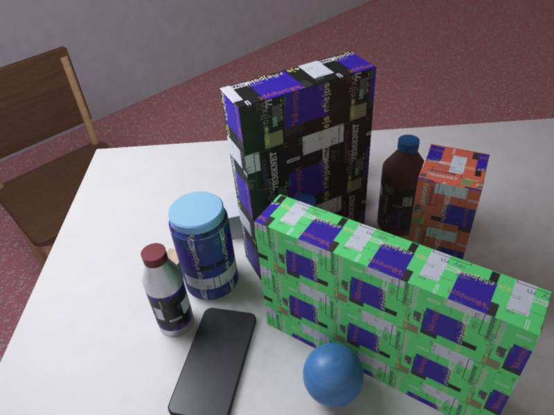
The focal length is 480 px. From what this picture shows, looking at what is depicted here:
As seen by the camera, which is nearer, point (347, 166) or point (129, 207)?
point (347, 166)

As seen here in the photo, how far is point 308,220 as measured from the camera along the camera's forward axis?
0.53 metres

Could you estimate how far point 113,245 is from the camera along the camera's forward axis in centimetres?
79.7

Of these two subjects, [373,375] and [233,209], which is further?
[233,209]

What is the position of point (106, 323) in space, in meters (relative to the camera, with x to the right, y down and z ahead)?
(-0.239, 0.163, 0.680)

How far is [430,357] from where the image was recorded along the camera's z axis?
0.51 m

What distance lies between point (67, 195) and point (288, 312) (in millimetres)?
1323

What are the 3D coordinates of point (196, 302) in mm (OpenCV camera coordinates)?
(-116, 137, 697)

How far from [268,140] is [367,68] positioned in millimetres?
149

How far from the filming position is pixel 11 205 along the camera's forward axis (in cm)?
166.8

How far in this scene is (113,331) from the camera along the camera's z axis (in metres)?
0.67

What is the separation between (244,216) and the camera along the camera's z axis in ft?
2.21

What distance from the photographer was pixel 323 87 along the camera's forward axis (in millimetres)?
566

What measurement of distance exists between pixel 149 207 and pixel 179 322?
29.1cm

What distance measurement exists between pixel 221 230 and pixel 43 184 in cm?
136.5

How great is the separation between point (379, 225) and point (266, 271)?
279mm

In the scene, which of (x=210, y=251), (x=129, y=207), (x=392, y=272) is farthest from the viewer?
(x=129, y=207)

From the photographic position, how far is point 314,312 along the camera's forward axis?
1.894 feet

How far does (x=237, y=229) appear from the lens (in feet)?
2.55

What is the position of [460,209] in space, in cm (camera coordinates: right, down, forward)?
(20.6, 0.3, 54.2)

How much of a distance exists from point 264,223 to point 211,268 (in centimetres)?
15.6

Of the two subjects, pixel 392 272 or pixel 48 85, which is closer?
pixel 392 272

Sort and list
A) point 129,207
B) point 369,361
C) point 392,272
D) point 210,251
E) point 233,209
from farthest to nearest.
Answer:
point 129,207, point 233,209, point 210,251, point 369,361, point 392,272
